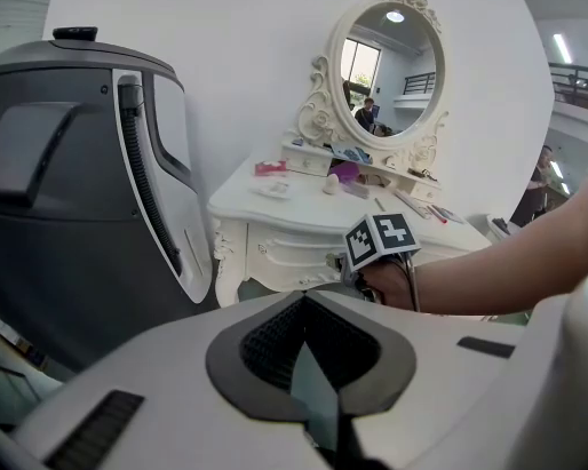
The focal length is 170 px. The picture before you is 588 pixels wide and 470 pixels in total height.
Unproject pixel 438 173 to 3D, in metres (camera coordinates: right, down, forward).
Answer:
(0.720, -0.287, 0.659)

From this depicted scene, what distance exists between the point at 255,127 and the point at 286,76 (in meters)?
0.22

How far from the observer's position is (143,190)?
0.30 metres

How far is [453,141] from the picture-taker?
55.2 cm

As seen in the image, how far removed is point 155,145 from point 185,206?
224mm

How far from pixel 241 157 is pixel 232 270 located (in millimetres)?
454

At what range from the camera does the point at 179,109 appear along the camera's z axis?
35.3 cm

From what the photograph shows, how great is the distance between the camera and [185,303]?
20.48 inches

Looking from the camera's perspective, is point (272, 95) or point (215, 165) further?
point (215, 165)

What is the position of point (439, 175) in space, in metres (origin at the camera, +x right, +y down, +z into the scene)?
(0.732, -0.277, 0.666)

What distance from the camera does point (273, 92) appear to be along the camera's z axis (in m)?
0.48

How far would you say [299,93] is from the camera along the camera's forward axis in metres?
0.49

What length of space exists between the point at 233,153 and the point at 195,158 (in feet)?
0.60

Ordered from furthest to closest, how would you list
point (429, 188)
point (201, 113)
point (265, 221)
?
1. point (429, 188)
2. point (201, 113)
3. point (265, 221)

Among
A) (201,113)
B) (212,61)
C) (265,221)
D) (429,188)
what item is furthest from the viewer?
(429,188)

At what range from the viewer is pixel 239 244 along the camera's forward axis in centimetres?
40.4

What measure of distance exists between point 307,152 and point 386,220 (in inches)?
15.67

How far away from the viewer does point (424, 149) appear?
1.924 feet

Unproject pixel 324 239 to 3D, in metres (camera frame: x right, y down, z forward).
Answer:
(0.064, 0.010, 0.366)

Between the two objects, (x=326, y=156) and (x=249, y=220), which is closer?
(x=249, y=220)

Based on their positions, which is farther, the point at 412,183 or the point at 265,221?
the point at 412,183

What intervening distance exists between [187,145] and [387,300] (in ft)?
2.18

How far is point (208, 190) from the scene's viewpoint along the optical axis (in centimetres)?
73.4
